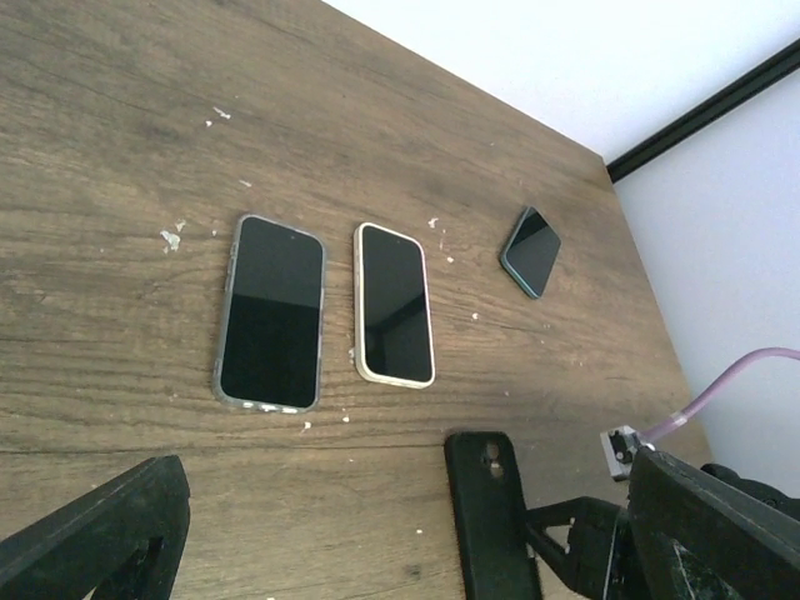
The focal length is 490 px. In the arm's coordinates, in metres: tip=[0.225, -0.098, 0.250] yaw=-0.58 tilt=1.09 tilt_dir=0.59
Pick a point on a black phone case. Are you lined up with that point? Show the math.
Black phone case: at (498, 569)
Where the gripper would land if it went straight down: (146, 550)
Offset right in the picture ≈ 0.266 m
Offset up in the picture ≈ -0.007 m
Picture right, in the arm's axes = (cos(yaw), sin(yaw)) = (cos(-0.58), sin(-0.58)) = (0.836, -0.548)
Picture up, in the arm's axes = (-sin(yaw), cos(yaw)) = (0.548, 0.836)
Move = offset right * picture right + offset up * picture up = 0.266 * (0.836, -0.548) + (-0.007) * (0.548, 0.836) = (0.219, -0.152) m
Target = tip + move = (0.225, -0.098) + (0.219, -0.152) = (0.444, -0.250) m
Distance to move = sqrt(0.219^2 + (-0.152)^2) = 0.267 m
Lined up (within 0.02 m)? 0.267 >= 0.02, so no
